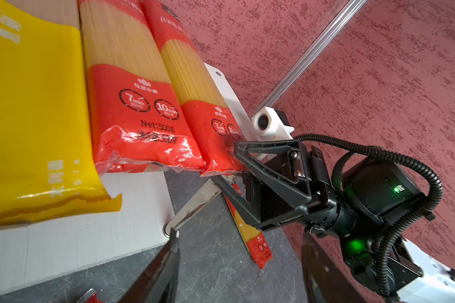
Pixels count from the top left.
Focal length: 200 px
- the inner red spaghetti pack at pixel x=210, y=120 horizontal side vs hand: Left.
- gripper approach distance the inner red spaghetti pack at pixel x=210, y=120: 12.6 centimeters.
